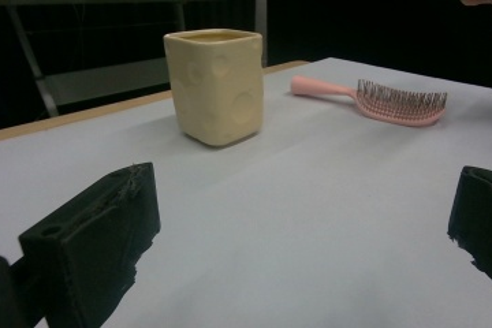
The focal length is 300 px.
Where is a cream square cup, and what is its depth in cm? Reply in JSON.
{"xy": [216, 85], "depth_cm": 28.2}
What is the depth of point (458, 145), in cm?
34.3
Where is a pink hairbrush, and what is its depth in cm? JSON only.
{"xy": [379, 100], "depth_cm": 41.9}
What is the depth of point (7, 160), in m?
0.294
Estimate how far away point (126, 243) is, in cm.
7.3
